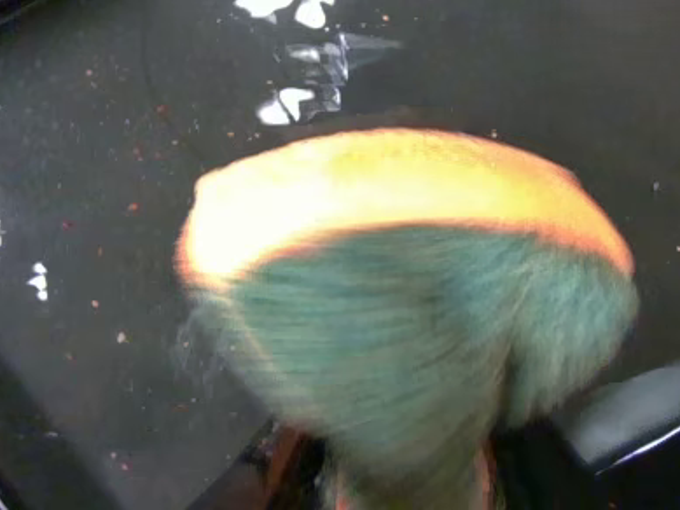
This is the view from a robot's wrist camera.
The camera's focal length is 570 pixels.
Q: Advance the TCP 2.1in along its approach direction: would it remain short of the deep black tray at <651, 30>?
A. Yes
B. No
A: A.
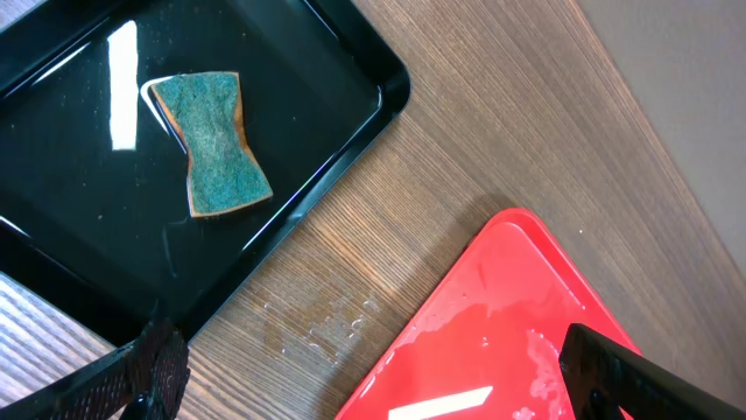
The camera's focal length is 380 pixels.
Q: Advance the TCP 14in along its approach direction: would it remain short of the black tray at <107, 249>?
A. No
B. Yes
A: A.
